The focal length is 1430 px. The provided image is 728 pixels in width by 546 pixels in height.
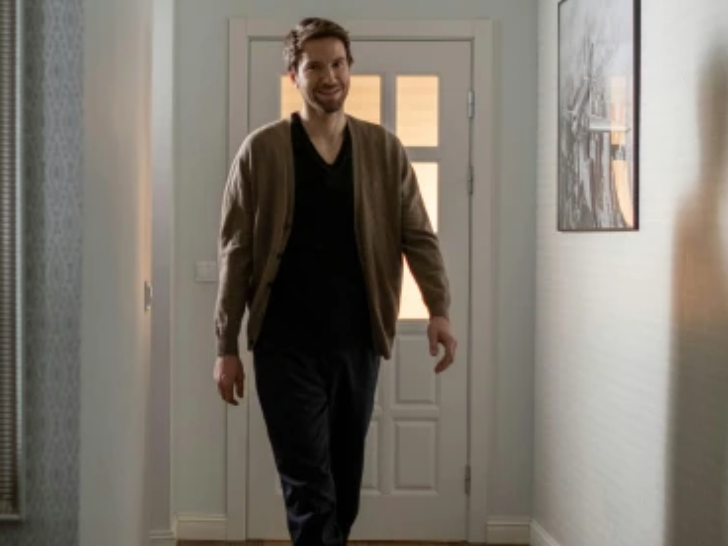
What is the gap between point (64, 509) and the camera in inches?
83.7

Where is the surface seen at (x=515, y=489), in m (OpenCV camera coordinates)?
(0.54, 0.78, 5.25)

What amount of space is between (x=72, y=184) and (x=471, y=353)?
3.25m

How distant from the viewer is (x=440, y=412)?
5.23 m

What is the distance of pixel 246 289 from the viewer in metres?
3.61

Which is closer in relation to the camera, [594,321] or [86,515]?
[86,515]

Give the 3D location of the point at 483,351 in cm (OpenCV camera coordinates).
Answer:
(43, 28, 522)

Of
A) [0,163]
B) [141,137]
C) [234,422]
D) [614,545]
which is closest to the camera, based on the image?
[0,163]

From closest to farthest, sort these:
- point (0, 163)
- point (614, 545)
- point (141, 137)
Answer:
point (0, 163), point (141, 137), point (614, 545)

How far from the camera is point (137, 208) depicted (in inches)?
126

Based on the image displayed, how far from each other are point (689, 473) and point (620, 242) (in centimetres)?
85

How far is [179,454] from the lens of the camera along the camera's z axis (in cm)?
513

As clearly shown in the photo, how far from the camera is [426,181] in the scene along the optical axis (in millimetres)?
5184

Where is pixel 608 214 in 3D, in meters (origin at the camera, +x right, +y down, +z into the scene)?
(0.68, -0.16, 4.14)

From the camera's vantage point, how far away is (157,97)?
4.86 metres

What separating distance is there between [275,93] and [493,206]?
88 cm

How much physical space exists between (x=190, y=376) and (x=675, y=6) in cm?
228

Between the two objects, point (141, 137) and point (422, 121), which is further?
point (422, 121)

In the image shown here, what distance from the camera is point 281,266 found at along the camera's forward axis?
3598mm

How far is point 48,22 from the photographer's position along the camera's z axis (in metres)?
2.09

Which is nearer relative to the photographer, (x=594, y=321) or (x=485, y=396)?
(x=594, y=321)

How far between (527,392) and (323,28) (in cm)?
207

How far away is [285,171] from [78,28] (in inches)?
59.7
